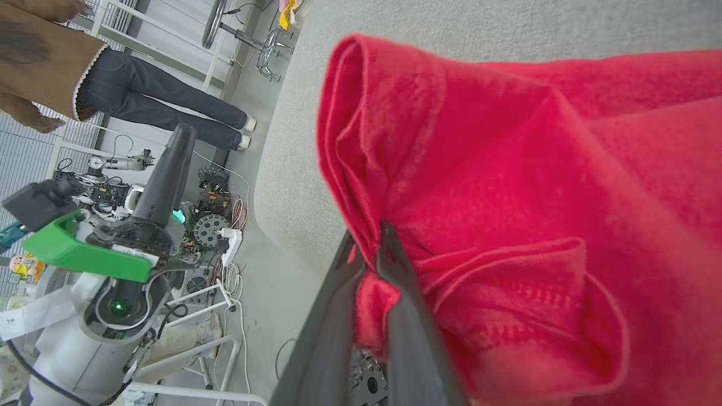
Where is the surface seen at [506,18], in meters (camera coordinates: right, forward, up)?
(0.095, 0.174, 0.119)

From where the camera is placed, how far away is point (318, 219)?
321 millimetres

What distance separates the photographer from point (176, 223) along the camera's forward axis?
234 mm

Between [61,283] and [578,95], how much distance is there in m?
0.363

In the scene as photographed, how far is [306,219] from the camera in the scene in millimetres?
345

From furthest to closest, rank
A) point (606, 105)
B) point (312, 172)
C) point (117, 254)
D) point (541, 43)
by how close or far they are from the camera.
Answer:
point (312, 172) → point (117, 254) → point (541, 43) → point (606, 105)

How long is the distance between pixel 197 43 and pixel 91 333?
323.6cm

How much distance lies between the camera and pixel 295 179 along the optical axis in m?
0.382

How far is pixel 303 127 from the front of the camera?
389 millimetres

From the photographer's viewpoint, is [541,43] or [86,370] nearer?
[541,43]

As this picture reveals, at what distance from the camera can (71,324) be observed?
0.212m

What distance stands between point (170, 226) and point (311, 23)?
1.366ft

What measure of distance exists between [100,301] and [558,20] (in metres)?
0.376

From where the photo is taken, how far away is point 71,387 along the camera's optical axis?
0.220 m

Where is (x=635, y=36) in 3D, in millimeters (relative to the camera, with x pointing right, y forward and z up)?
(129, 121, 78)

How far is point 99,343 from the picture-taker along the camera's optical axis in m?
0.218

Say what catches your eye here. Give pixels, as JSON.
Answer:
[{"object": "person", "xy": [140, 96]}]

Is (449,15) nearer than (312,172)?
Yes
